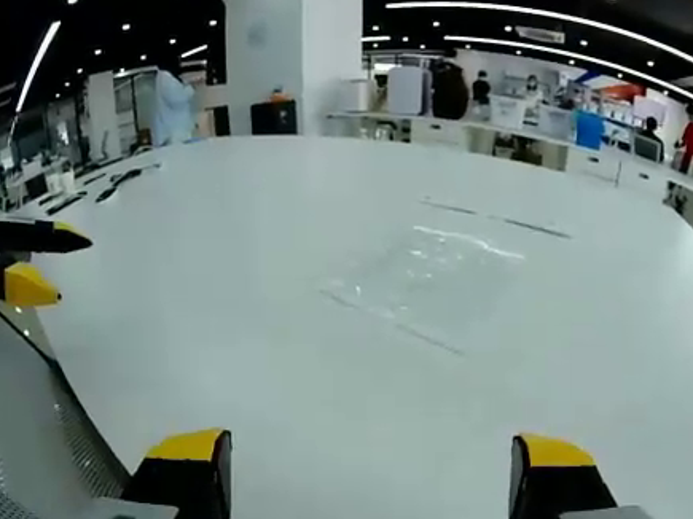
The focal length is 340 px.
The distance of the surface at (512,424) from the surface at (273,433) is about 16.5 centimeters.
The straight-line distance between the surface at (260,46) and the surface at (273,74) is 34.0 centimeters.
The distance between the camera and the surface at (298,374) comes out to 24.8 centimeters.
Out of the surface at (93,163) and the surface at (273,433), the one further from the camera is the surface at (93,163).
Measured from the camera, the farther of the surface at (260,46) and the surface at (297,172) is the surface at (260,46).
The surface at (273,74) is more remote from the camera than the surface at (512,424) by 248.0 centimeters.
From the surface at (297,172) to the surface at (298,374) it is 63.1 centimeters.
